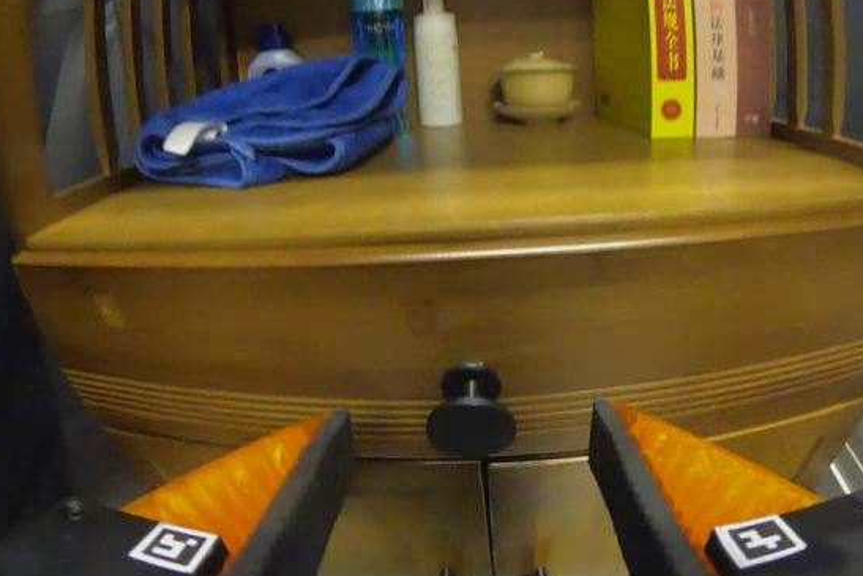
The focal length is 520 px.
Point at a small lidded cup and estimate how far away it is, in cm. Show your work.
Location: (537, 86)
Endpoints: (496, 87), (575, 87)
Size in pixels = 575 - 496 = 79 px
Real size ≈ 7.6 cm
Distance = focal length · real size / size in pixels = 520 · 7.6 / 79 = 50.0 cm
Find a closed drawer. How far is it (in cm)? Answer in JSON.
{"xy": [478, 322], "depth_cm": 23.2}
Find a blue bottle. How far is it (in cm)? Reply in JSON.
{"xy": [379, 19], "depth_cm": 46.9}
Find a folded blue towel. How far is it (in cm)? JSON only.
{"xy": [273, 125], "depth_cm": 31.6}
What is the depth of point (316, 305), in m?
0.229
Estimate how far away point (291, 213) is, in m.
0.255
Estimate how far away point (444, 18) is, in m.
0.491
